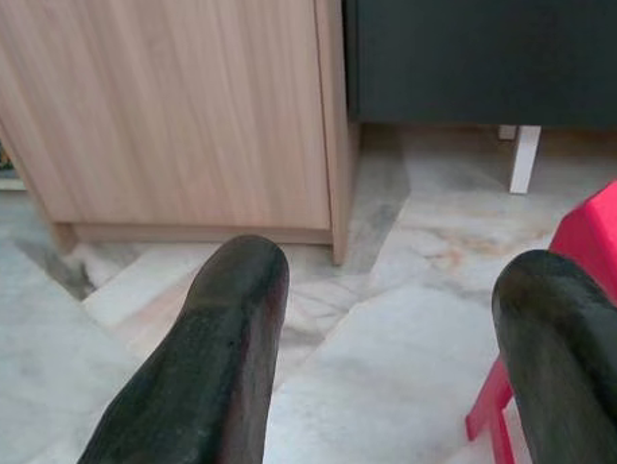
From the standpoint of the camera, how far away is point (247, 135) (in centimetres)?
90.2

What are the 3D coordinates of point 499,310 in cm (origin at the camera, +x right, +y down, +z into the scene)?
(3.7, 1.5, 10.3)

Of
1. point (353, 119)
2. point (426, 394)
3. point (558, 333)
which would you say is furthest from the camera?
point (353, 119)

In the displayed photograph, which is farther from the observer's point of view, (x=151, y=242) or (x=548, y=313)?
(x=151, y=242)

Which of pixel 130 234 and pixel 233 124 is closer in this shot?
pixel 233 124

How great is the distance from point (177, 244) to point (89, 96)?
0.351 m

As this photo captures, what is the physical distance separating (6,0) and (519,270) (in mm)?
918

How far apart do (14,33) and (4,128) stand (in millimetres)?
183

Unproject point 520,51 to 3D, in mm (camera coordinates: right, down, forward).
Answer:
(357, -302, 909)

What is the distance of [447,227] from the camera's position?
113.2 centimetres

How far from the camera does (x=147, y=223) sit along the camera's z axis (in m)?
1.065

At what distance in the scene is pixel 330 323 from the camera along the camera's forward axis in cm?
95.1

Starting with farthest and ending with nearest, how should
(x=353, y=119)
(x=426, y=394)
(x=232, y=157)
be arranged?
1. (x=353, y=119)
2. (x=232, y=157)
3. (x=426, y=394)

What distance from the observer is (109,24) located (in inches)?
32.15

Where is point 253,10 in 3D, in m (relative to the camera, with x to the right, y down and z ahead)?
(-0.073, -0.301, 0.769)

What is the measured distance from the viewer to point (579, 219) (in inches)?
17.94

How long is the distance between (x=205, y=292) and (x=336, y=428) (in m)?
0.764

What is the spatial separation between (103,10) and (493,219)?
809mm

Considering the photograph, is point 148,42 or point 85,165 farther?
point 85,165

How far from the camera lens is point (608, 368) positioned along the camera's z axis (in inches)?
2.51

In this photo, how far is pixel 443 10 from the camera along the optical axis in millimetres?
887

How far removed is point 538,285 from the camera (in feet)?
0.285

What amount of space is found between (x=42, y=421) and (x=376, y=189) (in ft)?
2.587
